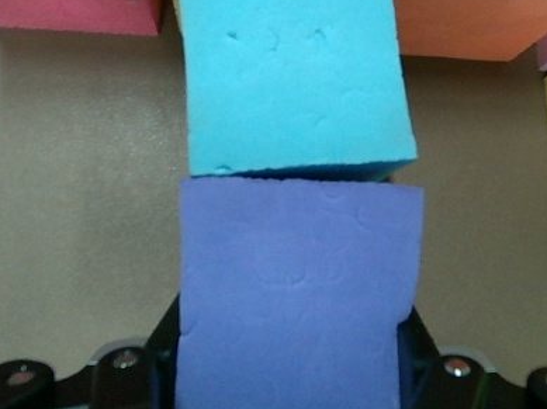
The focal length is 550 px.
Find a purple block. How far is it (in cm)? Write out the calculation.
Pixel: (300, 267)
Endpoints: (181, 316), (400, 322)
Span in pixels = √((400 − 181)² + (322 − 316)²) = 219 px
True span ≈ 5.1 cm
Distance = focal length × true span ÷ span in pixels = 550 × 5.1 ÷ 219 = 12.8 cm
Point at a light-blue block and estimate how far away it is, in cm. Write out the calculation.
Pixel: (295, 83)
Endpoints: (186, 70), (399, 56)
Span in pixels = √((399 − 186)² + (70 − 56)²) = 213 px
True span ≈ 5.5 cm
Distance = focal length × true span ÷ span in pixels = 550 × 5.5 ÷ 213 = 14.2 cm
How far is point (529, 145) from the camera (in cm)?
21.2
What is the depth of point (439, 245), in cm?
19.6
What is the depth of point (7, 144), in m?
0.179
